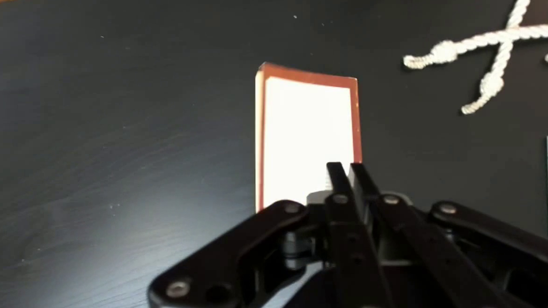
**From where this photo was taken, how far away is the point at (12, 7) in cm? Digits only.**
38.7

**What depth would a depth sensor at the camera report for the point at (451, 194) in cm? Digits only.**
35.7

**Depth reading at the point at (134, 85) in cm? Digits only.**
37.5

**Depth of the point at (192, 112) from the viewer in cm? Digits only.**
37.1

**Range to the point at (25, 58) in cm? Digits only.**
37.9

